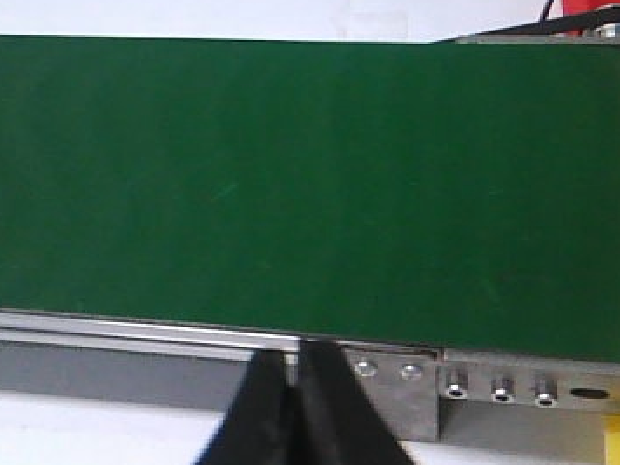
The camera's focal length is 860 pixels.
Determine whether the spot at (166, 65) or the spot at (291, 303) is closer to the camera.
The spot at (291, 303)
Distance, the spot at (218, 265) to the green belt at (190, 190) (millimeters)?
Approximately 39 mm
Is the green belt at (190, 190) less than 500 mm away from where the picture was taken?
Yes
distance camera the spot at (408, 187)
[millimeters]
Approximately 330 mm
how far between the spot at (556, 288) and the spot at (462, 173)
[millimeters]
Approximately 59 mm
